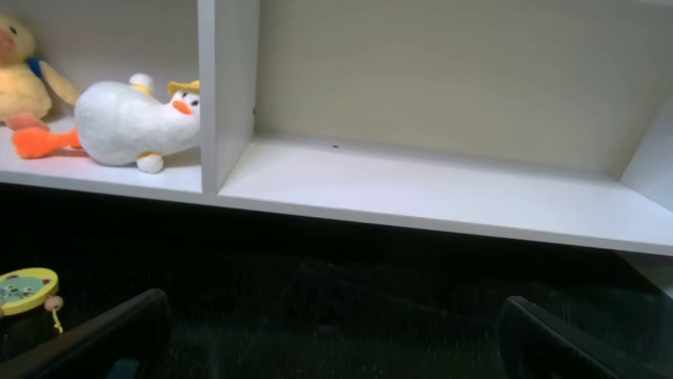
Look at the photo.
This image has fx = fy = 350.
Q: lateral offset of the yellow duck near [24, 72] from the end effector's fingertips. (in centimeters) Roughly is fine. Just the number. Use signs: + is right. -33
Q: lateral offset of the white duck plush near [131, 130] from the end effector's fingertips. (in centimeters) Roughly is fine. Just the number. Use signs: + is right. -18
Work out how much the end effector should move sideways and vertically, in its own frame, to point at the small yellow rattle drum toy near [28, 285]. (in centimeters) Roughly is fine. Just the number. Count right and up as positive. -26, -13
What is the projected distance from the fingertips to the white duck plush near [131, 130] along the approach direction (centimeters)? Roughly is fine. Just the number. 21
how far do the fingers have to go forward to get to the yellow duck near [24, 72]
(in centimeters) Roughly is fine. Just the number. 30
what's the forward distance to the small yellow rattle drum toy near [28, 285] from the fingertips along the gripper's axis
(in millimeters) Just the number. 135
